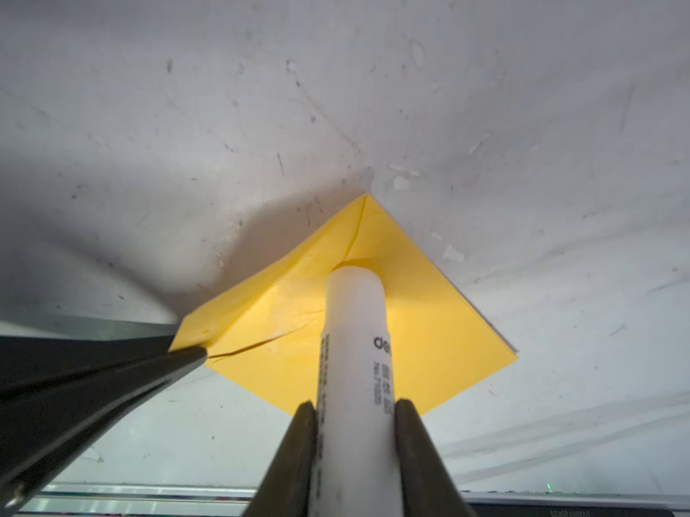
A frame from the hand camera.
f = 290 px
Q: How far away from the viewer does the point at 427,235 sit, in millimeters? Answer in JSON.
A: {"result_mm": 111}
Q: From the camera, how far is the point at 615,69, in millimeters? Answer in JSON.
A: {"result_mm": 84}
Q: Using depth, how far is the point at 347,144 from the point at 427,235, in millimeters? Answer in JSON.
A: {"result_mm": 44}
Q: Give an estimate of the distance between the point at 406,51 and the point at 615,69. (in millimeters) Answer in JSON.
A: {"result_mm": 64}
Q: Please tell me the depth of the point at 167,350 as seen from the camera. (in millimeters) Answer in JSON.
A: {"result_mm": 114}
